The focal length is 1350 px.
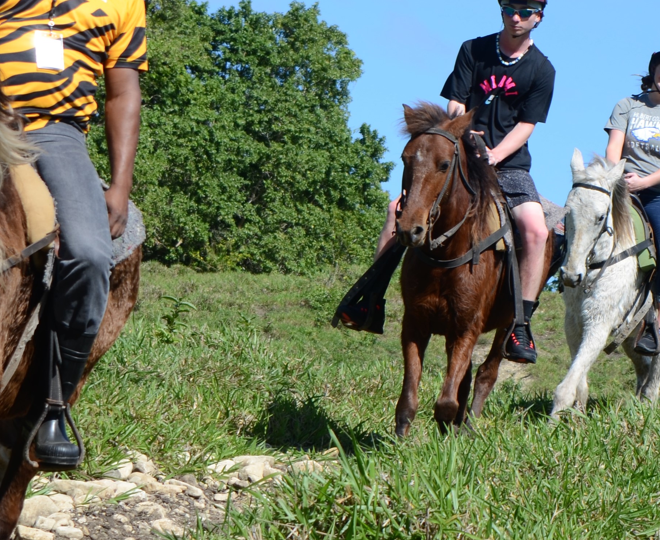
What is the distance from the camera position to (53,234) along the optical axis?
17.2 feet

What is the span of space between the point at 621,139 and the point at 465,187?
3.01 m

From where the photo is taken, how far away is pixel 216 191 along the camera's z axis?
158 ft

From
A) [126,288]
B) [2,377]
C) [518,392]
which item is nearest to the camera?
[2,377]

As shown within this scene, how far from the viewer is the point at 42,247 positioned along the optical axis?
523 centimetres

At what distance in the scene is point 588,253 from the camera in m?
10.6

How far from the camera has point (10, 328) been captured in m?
5.17

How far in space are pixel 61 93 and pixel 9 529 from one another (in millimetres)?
1766

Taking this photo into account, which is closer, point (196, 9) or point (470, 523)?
point (470, 523)

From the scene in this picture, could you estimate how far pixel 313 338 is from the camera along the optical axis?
63.8 feet

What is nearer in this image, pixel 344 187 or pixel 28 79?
pixel 28 79

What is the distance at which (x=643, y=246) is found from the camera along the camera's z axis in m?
11.3

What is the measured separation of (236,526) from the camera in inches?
225

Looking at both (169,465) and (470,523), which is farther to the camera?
(169,465)

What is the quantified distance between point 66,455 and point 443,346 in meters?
16.3

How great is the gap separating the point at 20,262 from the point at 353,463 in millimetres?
1834

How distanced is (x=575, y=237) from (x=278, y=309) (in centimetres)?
1190

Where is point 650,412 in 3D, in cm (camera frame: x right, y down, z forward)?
(194, 86, 824)

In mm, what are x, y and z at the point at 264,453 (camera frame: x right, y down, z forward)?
(-421, 1173, 8816)

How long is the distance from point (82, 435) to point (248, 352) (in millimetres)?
3948

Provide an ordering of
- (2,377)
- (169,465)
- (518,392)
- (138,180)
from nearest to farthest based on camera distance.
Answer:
1. (2,377)
2. (169,465)
3. (518,392)
4. (138,180)

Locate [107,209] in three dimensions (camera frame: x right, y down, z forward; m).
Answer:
(-0.93, -0.25, 5.63)

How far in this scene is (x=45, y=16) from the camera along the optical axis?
5331mm
